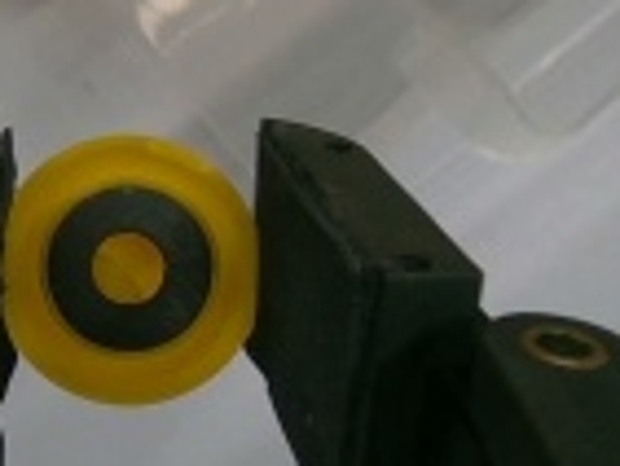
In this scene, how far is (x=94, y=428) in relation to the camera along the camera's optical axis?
0.176m

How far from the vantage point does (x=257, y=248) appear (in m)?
0.097

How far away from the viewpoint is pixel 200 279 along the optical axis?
0.094m

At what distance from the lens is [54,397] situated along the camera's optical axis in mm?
176

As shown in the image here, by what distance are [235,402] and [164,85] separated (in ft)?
0.219

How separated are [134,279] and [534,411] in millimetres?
41

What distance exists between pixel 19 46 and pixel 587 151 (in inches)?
4.65

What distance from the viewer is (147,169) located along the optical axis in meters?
0.092

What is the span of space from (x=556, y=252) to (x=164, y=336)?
126 millimetres

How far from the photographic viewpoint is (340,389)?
0.080 metres

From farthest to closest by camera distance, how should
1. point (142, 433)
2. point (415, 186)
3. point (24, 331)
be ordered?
point (415, 186) > point (142, 433) > point (24, 331)

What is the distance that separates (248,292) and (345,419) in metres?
0.020

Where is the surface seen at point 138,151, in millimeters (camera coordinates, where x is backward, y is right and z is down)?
(-92, -17, -8)

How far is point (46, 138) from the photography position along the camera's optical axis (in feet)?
0.629

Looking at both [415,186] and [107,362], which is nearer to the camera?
[107,362]

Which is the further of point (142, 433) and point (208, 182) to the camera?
point (142, 433)

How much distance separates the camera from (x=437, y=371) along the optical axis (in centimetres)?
7.9

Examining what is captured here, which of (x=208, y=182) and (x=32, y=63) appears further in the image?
(x=32, y=63)

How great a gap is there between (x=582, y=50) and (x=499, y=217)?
0.102 meters

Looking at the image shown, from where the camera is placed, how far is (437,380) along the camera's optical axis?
79mm

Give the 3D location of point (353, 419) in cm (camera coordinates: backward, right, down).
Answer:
(-8.0, 0.3, 1.5)

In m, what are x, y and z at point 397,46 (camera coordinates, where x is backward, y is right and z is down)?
(-0.106, 0.009, -0.020)

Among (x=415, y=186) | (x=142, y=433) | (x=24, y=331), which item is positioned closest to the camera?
(x=24, y=331)
